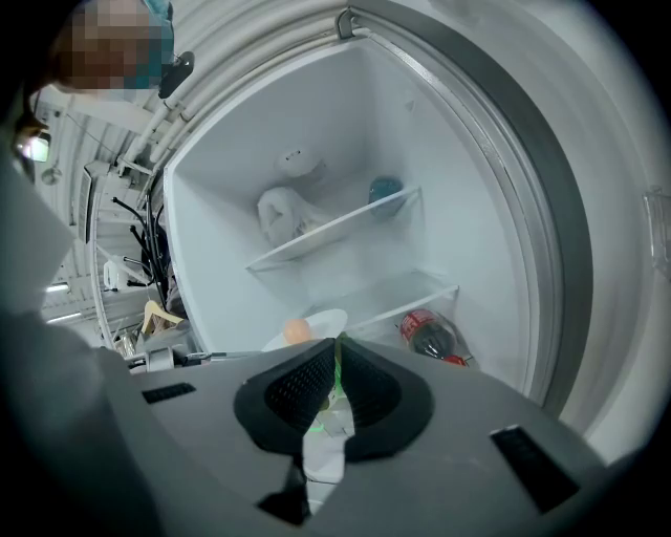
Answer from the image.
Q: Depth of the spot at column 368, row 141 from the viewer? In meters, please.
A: Around 0.361 m.
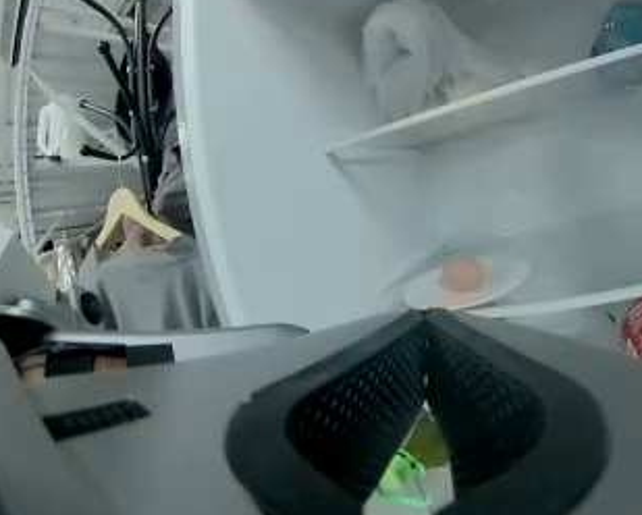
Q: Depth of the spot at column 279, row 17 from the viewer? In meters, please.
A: Around 0.302 m.
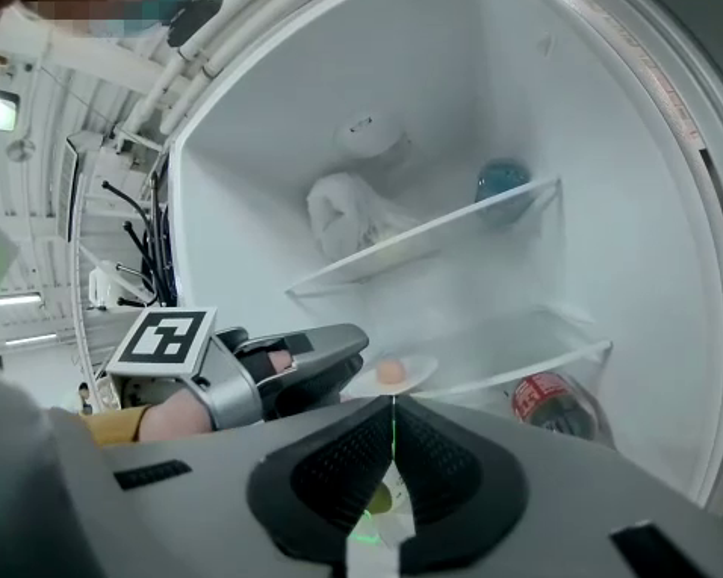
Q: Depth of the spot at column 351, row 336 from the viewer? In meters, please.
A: Around 0.193 m.
